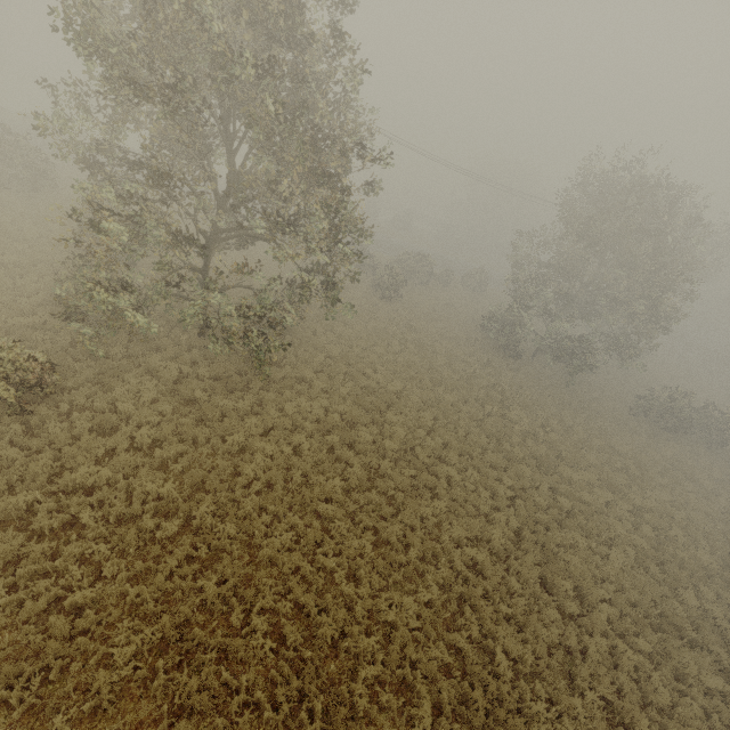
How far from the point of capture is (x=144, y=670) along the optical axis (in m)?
7.26

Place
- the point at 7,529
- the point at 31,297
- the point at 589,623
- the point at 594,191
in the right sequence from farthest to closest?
the point at 594,191 → the point at 31,297 → the point at 589,623 → the point at 7,529

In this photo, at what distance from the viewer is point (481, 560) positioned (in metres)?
12.0

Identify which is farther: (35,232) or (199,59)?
(35,232)

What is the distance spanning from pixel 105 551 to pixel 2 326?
10.5 m

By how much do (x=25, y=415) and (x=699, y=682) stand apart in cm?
2221

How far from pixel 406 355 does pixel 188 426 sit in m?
13.8

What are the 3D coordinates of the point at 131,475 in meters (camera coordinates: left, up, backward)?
(6.73, -3.17, -10.52)

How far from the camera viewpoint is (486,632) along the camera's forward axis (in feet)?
33.9

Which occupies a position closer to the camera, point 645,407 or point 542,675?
point 542,675

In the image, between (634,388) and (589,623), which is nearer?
(589,623)

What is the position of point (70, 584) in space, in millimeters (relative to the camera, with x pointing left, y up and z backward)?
(6513, -4850, -8062)

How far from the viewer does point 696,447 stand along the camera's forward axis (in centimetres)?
2625

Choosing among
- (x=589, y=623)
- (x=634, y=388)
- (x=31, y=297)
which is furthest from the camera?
(x=634, y=388)

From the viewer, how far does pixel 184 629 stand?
7.78 m

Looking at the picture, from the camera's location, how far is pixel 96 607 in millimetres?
8016

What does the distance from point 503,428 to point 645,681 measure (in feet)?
35.7

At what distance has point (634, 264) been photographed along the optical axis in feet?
76.2

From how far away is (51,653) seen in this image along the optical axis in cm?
700

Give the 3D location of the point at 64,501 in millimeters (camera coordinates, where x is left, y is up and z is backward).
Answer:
(7559, -3428, -9180)

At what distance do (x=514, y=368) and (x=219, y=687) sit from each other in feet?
79.0

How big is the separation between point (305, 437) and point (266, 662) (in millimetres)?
6671
